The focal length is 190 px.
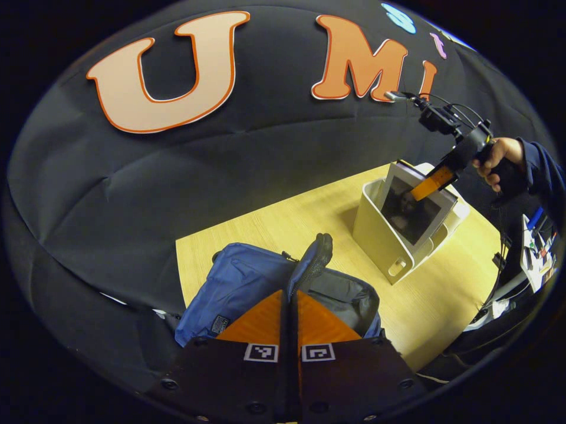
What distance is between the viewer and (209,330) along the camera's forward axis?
0.953ft

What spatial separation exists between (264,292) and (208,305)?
5.02 inches

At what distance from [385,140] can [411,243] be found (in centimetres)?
48.8

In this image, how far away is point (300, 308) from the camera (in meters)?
0.105

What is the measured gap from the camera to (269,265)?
39.9 centimetres

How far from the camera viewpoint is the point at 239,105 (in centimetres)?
32.5

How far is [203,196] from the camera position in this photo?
0.495 meters

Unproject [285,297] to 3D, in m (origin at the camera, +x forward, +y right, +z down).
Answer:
(0.122, 0.002, 0.069)

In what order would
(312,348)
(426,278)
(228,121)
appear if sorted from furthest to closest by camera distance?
(426,278) > (228,121) > (312,348)

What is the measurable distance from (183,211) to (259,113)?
367mm

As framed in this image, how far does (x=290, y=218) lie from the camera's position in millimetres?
627

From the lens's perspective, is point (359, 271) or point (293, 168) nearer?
point (359, 271)

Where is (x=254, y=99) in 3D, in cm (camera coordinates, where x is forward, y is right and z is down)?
(32.4, -5.9, -26.7)

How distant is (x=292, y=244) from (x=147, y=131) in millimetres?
514

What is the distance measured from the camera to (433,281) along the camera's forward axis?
398mm

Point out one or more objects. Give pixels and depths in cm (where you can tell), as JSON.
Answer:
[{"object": "white bookshelf", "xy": [378, 235], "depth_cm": 43.2}, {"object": "open blue schoolbag", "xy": [242, 282], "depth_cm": 37.6}, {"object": "table", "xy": [437, 300]}]

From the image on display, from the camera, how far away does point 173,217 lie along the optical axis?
1.630 feet

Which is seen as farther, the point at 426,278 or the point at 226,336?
the point at 426,278
